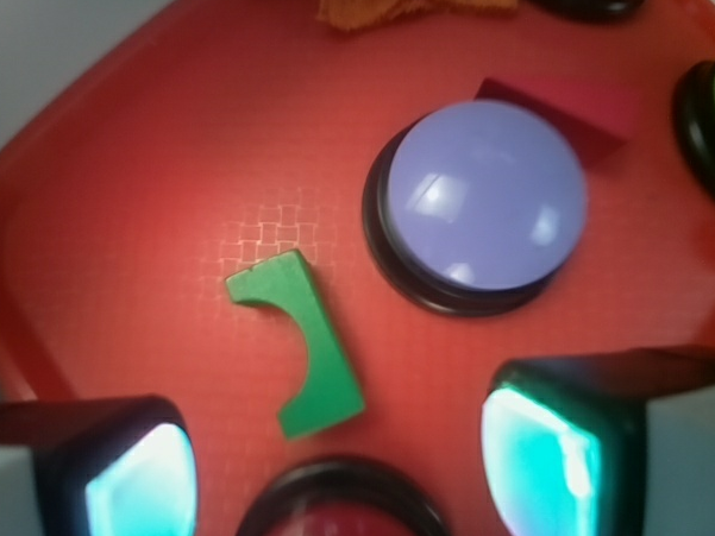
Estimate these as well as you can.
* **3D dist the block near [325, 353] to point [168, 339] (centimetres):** 8
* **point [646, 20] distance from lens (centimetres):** 19
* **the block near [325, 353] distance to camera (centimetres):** 13
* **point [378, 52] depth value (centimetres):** 19
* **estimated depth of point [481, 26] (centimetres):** 19
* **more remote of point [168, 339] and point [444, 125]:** point [168, 339]
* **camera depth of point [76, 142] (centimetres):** 18
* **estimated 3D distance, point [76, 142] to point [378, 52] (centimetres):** 15
